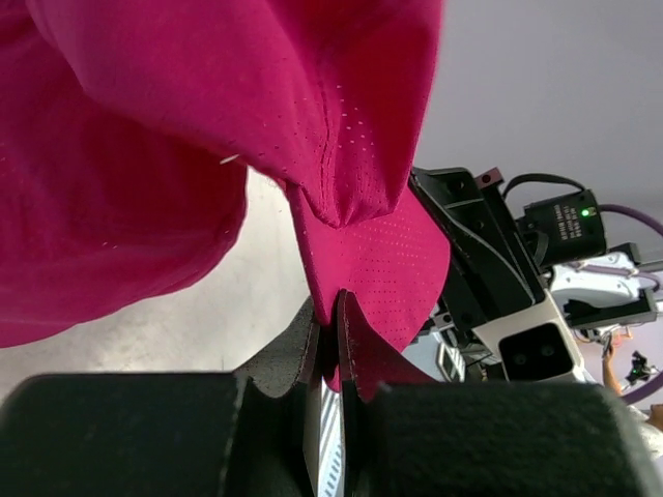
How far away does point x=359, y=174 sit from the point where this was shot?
Its depth is about 14.1 centimetres.
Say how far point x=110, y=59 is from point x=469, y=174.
My estimate is 22.2 centimetres.
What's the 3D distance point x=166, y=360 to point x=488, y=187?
About 33.3 centimetres, straight-line.
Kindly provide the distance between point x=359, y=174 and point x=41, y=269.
Best guess: 13.0 centimetres.
